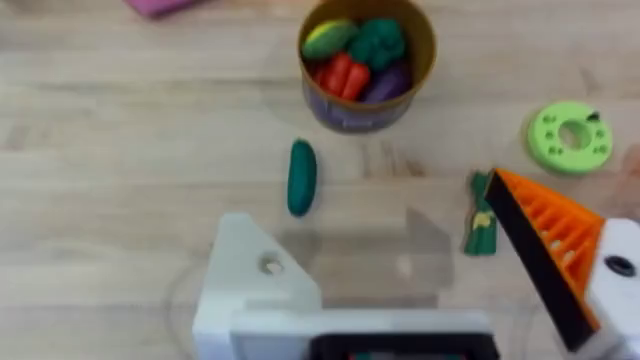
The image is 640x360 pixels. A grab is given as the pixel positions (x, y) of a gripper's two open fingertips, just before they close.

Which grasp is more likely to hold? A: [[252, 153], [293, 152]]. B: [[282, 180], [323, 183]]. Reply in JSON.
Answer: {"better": "B", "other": "finger_hits_object"}

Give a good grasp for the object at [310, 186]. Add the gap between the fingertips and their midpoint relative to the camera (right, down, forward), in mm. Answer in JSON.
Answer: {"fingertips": [[280, 178], [325, 181]], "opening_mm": 53, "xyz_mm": [-17, -5, 429]}

